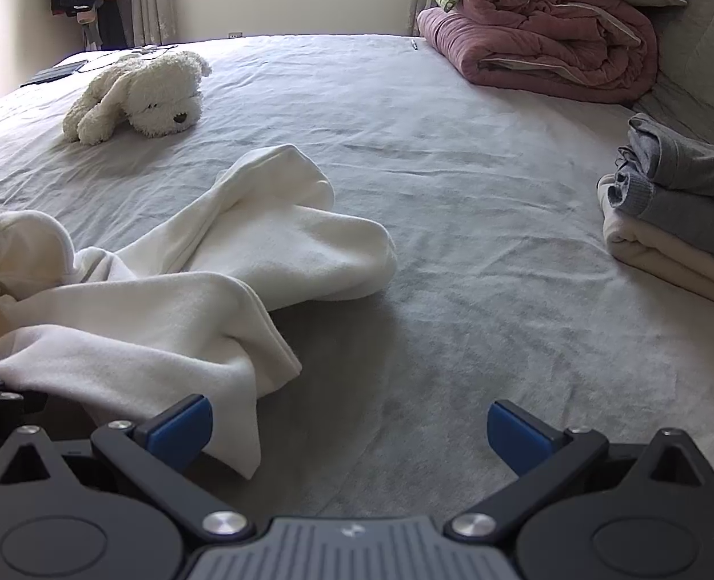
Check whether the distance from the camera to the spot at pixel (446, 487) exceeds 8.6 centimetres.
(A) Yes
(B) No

(A) Yes

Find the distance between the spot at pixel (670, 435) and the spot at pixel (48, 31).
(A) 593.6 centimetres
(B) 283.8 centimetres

(B) 283.8 centimetres

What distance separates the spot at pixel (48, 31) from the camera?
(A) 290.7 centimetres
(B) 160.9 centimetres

(B) 160.9 centimetres

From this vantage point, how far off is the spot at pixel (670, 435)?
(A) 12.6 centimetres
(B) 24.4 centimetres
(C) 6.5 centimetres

(C) 6.5 centimetres

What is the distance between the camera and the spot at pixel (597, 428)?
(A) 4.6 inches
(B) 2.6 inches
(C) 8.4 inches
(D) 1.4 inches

(C) 8.4 inches

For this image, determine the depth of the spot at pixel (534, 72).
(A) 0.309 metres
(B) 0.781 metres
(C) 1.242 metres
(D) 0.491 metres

(B) 0.781 metres

